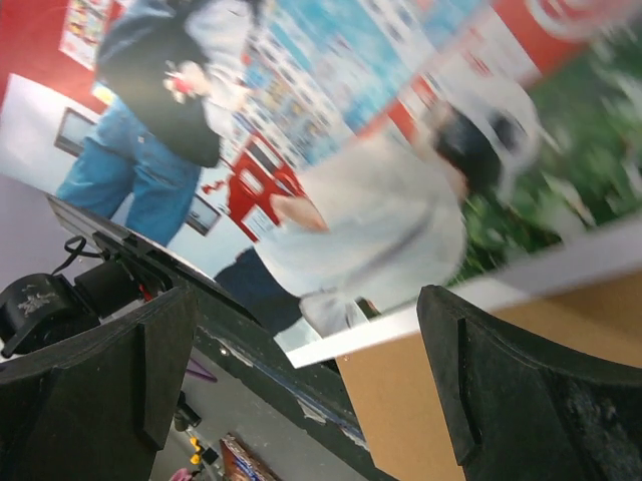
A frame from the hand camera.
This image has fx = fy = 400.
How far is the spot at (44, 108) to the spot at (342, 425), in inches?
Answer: Close to 12.2 in.
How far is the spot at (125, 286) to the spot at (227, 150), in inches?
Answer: Close to 13.7 in.
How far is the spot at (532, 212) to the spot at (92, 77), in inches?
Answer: Close to 9.2 in.
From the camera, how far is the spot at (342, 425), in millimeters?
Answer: Maybe 325 mm.
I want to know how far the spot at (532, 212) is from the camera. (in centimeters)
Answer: It's roughly 13.4 cm from the lens.
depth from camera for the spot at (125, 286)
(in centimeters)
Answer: I'd estimate 48.8 cm.
